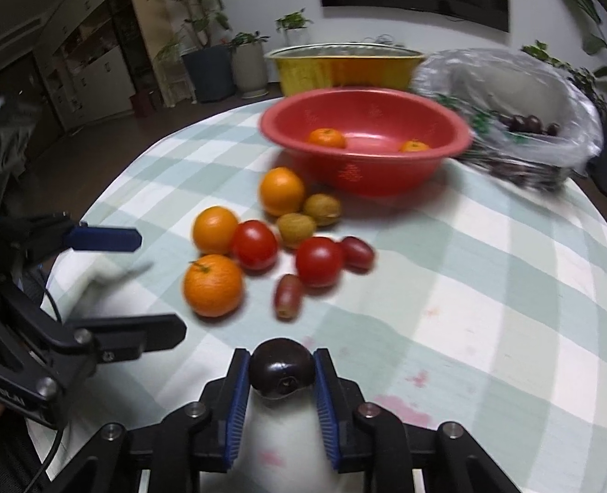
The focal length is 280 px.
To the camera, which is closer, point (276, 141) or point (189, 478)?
point (189, 478)

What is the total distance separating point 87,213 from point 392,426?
0.393 metres

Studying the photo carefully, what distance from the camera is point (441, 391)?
4.81 inches

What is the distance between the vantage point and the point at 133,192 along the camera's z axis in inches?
11.83

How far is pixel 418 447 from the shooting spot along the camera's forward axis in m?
0.059

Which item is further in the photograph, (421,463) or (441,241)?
(441,241)

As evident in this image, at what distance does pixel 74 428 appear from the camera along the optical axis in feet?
0.357

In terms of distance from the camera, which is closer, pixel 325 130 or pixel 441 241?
pixel 441 241

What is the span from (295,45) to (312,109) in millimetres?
2023

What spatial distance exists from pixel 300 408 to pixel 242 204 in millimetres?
179

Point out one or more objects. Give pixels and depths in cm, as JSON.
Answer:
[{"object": "dark plum", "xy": [281, 369], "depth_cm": 10.1}, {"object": "checked tablecloth", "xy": [486, 288], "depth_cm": 16.4}]

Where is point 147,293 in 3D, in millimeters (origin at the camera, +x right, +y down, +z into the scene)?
(-117, 32, 186)

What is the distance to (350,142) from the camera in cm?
31.2

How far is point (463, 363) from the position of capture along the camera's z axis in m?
0.131

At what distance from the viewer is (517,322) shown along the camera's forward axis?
0.468 ft

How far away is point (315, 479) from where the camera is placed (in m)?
0.097

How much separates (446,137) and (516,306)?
0.169 metres

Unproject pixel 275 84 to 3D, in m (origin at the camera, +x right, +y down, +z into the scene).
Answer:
(-0.220, -1.509, 2.296)
